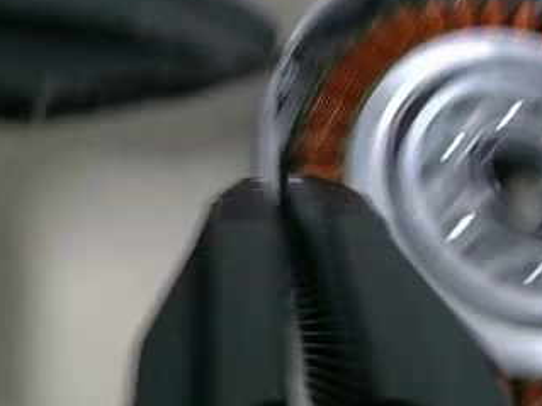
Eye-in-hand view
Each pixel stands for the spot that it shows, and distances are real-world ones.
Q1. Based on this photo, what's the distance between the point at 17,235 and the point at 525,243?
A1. Around 9.1 cm.

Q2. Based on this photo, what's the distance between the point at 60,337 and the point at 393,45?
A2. Around 8.2 cm.

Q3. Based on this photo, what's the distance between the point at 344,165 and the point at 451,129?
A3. Around 2.0 cm.

